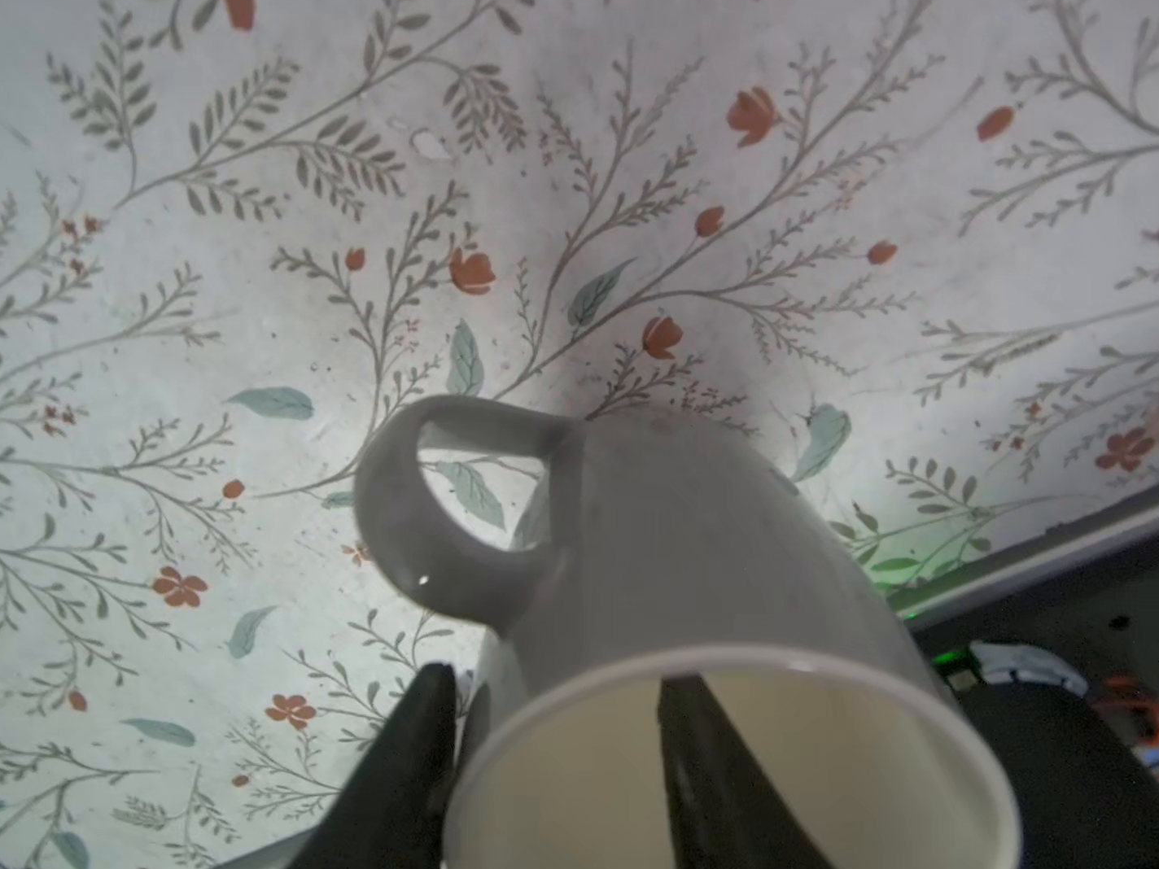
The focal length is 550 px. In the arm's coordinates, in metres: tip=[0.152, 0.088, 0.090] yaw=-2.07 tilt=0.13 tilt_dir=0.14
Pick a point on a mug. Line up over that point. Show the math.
Mug: at (904, 789)
Spot straight below the gripper: (575, 458)
Offset right in the picture ≈ 0.062 m
Offset up in the picture ≈ -0.015 m
Picture right, in the arm's axes = (cos(yaw), sin(yaw)) = (cos(-2.07), sin(-2.07)) = (-0.479, -0.878)
Picture up, in the arm's axes = (-sin(yaw), cos(yaw)) = (0.878, -0.479)
Move = offset right × picture right + offset up × picture up = 0.062 × (-0.479, -0.878) + (-0.015) × (0.878, -0.479) = (-0.043, -0.047) m
Target = tip + move = (0.152, 0.088) + (-0.043, -0.047) = (0.109, 0.041) m
Length of the move = √((-0.043)² + (-0.047)²) = 0.064 m
Lined up to begin with (within 0.02 m)? 0.064 ≥ 0.02, so no
